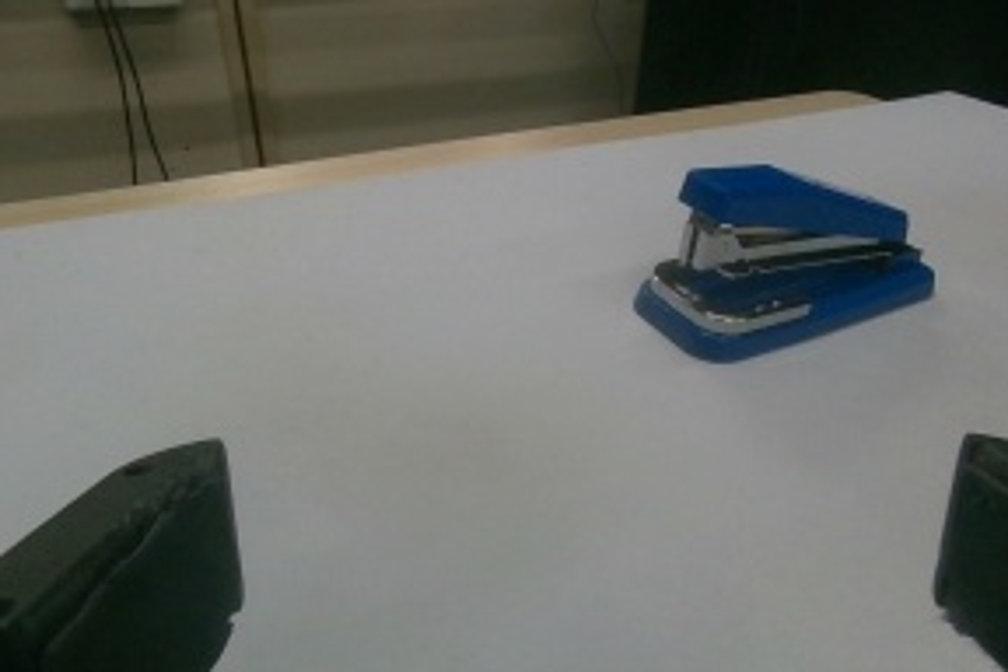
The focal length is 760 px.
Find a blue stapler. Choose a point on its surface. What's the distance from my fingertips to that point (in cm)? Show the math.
Where the fingertips would meet: pixel (576, 470), depth ≈ 11.4 cm
Blue stapler: pixel (796, 264), depth ≈ 30.1 cm
Forward = object depth − fingertip depth = 30.1 − 11.4 = 18.7 cm
Right of the fingertips ≈ 10.3 cm
Down from the fingertips ≈ -6.9 cm
Total distance = √(forward² + right² + down²) = √(18.7² + 10.3² + (-6.9)²) = 22.4 cm
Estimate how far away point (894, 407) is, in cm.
26.9
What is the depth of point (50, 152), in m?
1.25
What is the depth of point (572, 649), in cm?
18.5
